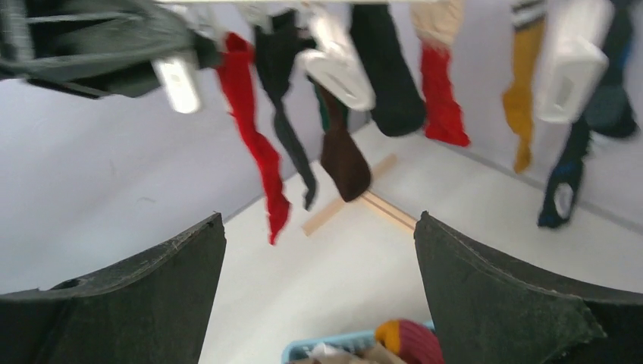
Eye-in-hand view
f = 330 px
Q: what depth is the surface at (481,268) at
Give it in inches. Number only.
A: 3.4
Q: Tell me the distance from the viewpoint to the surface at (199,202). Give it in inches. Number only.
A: 29.5
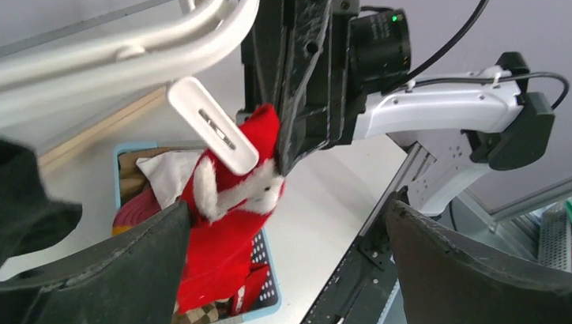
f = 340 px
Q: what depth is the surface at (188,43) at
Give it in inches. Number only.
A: 5.0
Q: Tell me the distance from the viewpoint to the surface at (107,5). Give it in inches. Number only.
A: 29.6
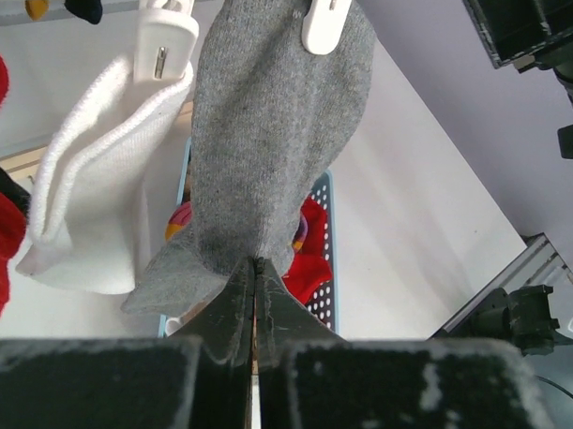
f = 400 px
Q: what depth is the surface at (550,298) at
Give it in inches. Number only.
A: 22.1
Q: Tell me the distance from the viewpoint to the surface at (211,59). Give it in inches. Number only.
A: 5.2
